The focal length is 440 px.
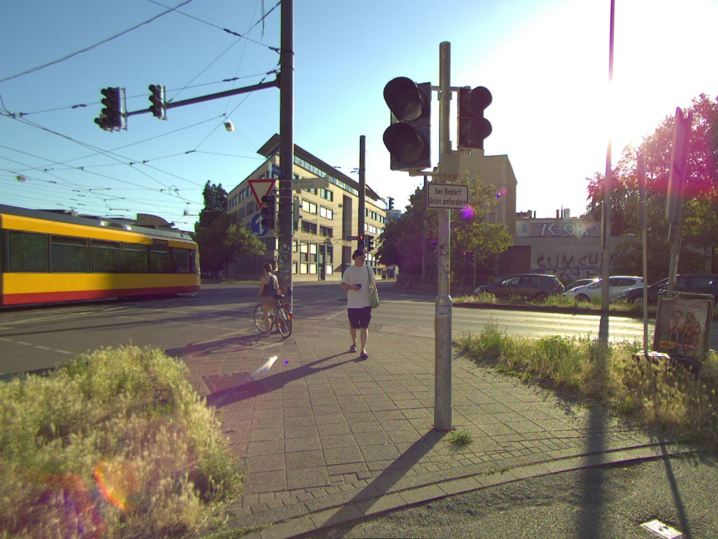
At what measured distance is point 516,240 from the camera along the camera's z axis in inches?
1661

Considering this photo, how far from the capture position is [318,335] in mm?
9615

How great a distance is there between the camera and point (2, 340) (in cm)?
862

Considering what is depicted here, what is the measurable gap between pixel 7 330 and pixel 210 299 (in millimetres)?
9442

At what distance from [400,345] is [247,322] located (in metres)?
5.08

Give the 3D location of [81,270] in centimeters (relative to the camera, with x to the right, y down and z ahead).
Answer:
(-1043, 2, 1745)

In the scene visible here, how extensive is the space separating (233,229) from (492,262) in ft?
117

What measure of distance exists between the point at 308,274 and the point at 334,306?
6419 cm

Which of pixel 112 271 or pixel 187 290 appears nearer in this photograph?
pixel 112 271

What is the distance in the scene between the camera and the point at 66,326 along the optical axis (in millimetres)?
10667

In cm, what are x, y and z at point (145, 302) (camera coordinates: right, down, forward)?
(-824, 122, 1773)

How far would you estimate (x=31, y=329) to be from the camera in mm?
10091

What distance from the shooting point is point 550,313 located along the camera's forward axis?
1390 cm

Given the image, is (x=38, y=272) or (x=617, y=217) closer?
(x=38, y=272)

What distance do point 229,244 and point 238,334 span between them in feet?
184

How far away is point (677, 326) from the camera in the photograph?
21.6ft

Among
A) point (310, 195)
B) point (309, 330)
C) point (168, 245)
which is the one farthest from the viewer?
point (310, 195)

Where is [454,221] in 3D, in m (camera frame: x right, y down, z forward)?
(7.54, -3.61, 34.41)

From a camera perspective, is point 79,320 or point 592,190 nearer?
point 79,320

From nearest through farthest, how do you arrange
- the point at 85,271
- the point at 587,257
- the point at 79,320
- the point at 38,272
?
the point at 79,320, the point at 38,272, the point at 85,271, the point at 587,257

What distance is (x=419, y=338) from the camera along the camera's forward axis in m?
9.16

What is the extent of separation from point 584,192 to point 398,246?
42883mm

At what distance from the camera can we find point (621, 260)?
31404mm
